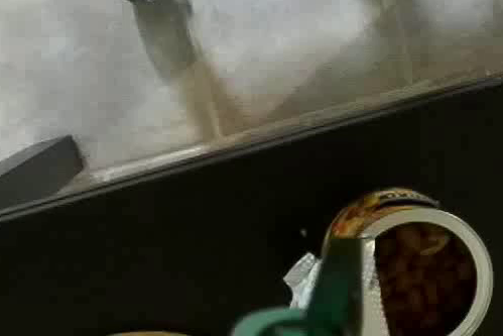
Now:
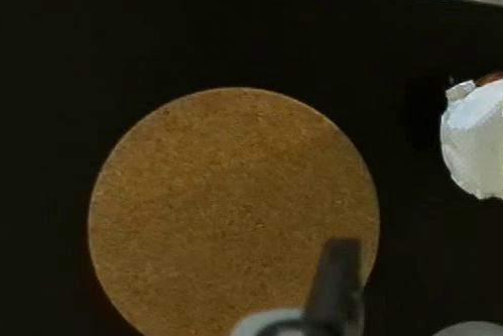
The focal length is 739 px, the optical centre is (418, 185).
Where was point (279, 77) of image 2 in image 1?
[111, 312]
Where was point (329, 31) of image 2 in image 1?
[143, 243]
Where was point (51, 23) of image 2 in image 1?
out of view
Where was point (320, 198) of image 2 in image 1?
out of view
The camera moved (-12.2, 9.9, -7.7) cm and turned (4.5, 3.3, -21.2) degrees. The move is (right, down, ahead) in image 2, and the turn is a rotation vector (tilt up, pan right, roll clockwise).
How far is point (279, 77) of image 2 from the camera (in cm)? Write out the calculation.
Match in image 1: (111, 312)
Lens distortion: small
Without the rotation = (111, 312) rotated by (-4.5, -3.3, 21.2) degrees = (20, 242)
Disparity in x = 20 − 279 = -259 px
Pixels from centre = 20 − 418 = -398 px
Depth = (focal length × move right − pixels from centre × move ahead) ÷ disparity = (739 × (-12.2) − (-398) × (-7.7)) ÷ (-259) = (-9015.8 − 3064.6) ÷ (-259) = -12080.4 ÷ (-259) = 46.6 cm
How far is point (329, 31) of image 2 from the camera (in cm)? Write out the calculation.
Match in image 1: (143, 243)
Lens distortion: small
Without the rotation = (143, 243) rotated by (-4.5, -3.3, 21.2) degrees = (80, 188)
Disparity in x = 80 − 329 = -249 px
Pixels from centre = 80 − 418 = -338 px
Depth = (focal length × move right − pixels from centre × move ahead) ÷ disparity = (739 × (-12.2) − (-338) × (-7.7)) ÷ (-249) = (-9015.8 − 2602.6) ÷ (-249) = -11618.4 ÷ (-249) = 46.7 cm
